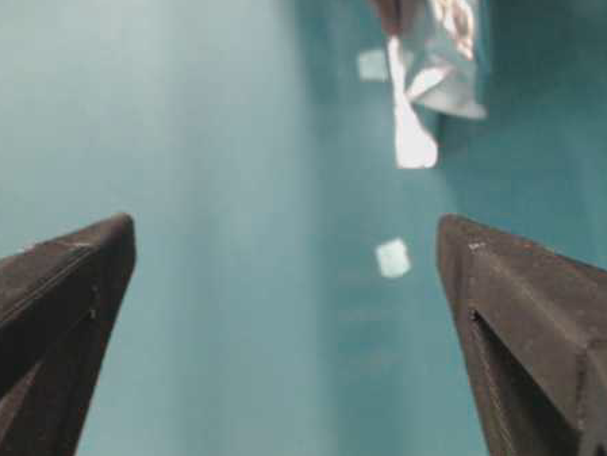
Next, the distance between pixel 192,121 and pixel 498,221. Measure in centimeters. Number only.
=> 14.4
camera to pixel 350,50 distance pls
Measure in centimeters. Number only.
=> 40.0
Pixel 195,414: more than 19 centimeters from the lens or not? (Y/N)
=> Y
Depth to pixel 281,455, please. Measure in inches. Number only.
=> 14.7
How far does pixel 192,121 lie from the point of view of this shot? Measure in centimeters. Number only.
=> 40.0
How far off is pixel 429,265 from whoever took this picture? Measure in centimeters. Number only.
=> 38.3
